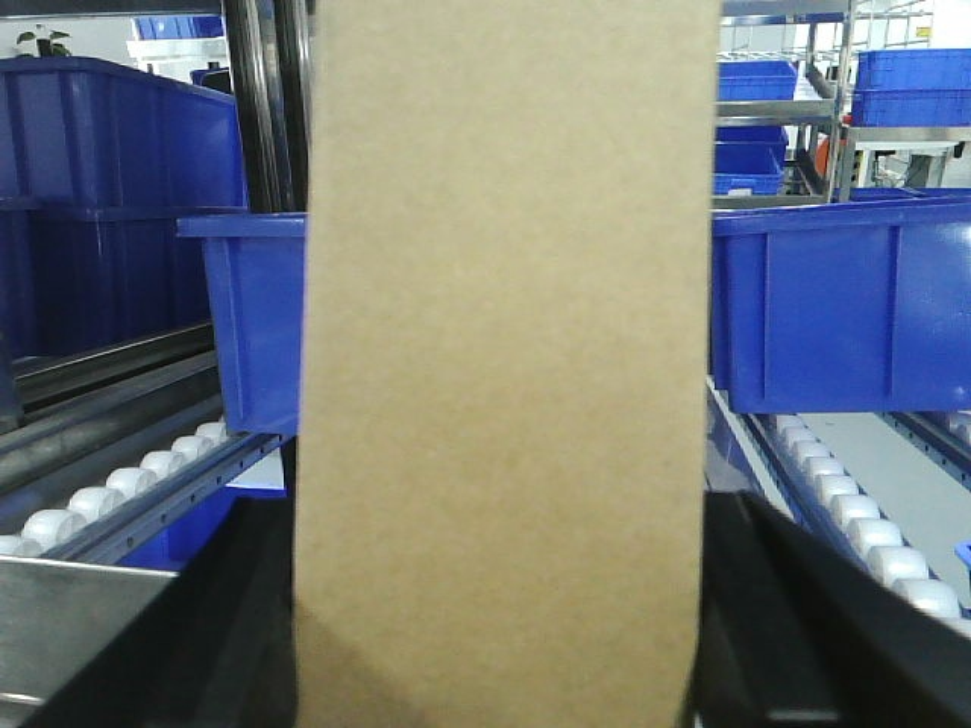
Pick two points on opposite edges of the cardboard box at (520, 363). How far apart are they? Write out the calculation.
Real span ≈ 4.6 cm
Edges: (305, 357), (706, 370)
Apparent span = √((706 - 305)² + (370 - 357)²) = 401 px
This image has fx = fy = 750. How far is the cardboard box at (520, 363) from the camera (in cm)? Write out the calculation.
Distance = focal length · real span / apparent span = 750 · 4.6 / 401 = 8.6 cm
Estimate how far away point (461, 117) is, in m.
0.08
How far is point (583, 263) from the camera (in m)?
0.08
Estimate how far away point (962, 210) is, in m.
0.57
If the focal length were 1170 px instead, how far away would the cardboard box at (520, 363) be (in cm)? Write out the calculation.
Distance = focal length · real span / apparent span = 1170 · 4.6 / 401 = 13.4 cm
